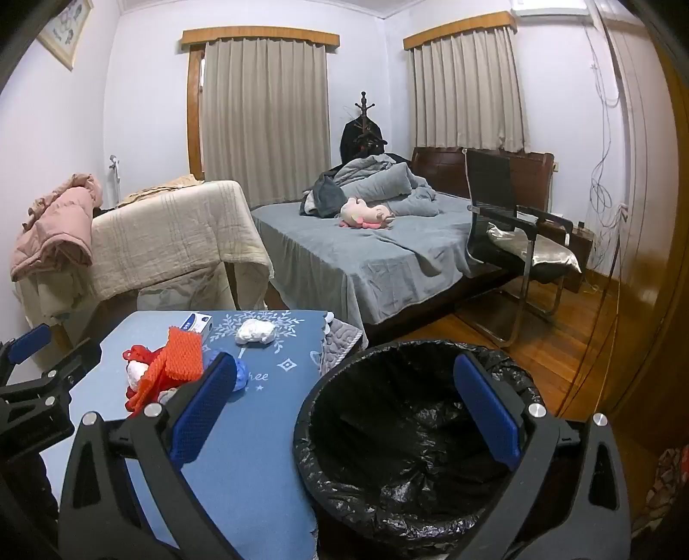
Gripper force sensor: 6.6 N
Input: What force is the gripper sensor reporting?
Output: 6.6 N
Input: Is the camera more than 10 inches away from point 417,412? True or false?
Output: true
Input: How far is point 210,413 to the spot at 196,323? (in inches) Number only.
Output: 19.7
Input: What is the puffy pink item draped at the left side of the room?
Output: It is a pink padded jacket.
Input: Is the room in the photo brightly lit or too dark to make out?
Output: The room is lit well enough to see clearly.
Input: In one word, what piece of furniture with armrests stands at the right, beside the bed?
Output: Chair
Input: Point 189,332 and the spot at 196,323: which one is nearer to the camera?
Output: point 189,332
